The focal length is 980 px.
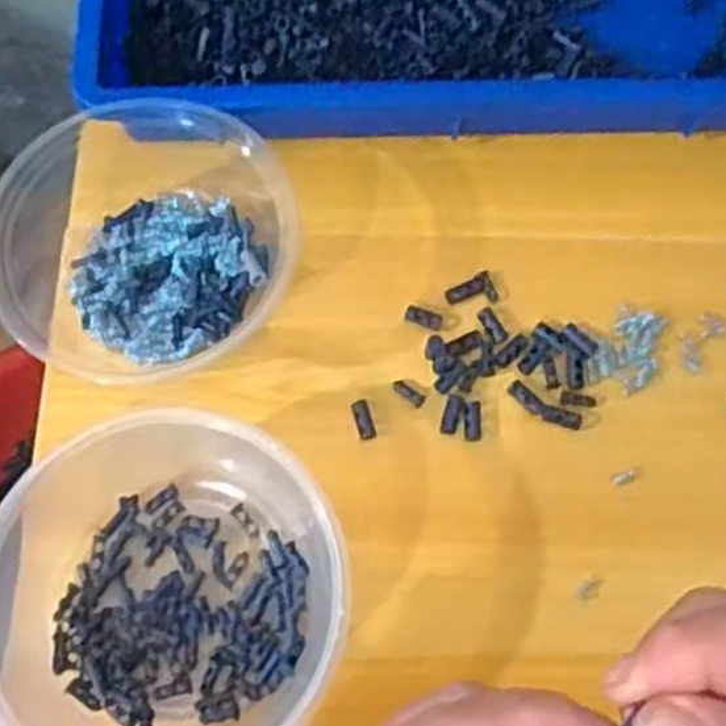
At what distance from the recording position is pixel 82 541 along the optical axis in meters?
0.44

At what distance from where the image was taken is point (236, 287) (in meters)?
0.47

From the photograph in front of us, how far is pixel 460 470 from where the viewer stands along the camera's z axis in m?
0.46

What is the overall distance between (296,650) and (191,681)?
46 mm

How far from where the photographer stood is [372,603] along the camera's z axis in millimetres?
439

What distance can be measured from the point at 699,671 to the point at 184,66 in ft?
1.24

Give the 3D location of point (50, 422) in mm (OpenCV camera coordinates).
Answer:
(-146, 28, 464)

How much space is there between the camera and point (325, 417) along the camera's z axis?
1.529 feet

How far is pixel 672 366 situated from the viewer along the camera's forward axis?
0.47 m

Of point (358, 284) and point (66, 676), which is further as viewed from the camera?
point (358, 284)

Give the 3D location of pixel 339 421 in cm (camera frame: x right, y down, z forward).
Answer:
(-1.1, 2.7, 46.6)

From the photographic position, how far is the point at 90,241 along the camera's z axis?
0.48 metres

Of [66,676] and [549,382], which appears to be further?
[549,382]

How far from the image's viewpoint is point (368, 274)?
0.49m

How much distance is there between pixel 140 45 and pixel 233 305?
0.488 feet

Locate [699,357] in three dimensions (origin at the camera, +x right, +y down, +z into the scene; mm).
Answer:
(162, -3, 473)

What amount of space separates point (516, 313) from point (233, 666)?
0.678 feet

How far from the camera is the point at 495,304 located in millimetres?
480

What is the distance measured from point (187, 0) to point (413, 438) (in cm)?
25.8

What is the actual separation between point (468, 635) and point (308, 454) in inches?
4.22

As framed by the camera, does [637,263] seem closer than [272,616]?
No
